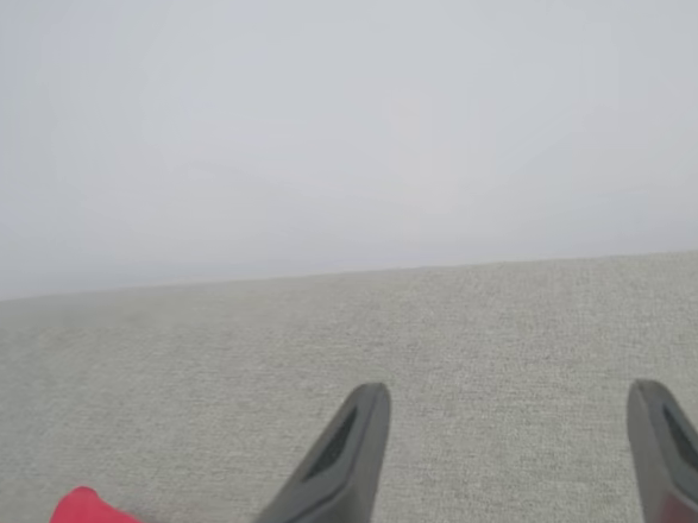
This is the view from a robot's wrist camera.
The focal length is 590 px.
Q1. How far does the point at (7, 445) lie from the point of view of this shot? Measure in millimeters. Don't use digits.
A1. Three hundred seventy-two millimetres.

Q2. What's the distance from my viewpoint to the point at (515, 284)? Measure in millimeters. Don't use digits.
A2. Three hundred sixty-two millimetres.

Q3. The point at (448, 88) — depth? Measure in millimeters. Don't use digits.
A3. Five hundred twenty-two millimetres.

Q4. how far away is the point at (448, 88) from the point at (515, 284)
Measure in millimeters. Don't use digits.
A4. Two hundred thirty-one millimetres.

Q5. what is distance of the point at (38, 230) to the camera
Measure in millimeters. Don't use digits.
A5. Seven hundred fifty-eight millimetres.

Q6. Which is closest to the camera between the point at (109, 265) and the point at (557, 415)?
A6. The point at (557, 415).

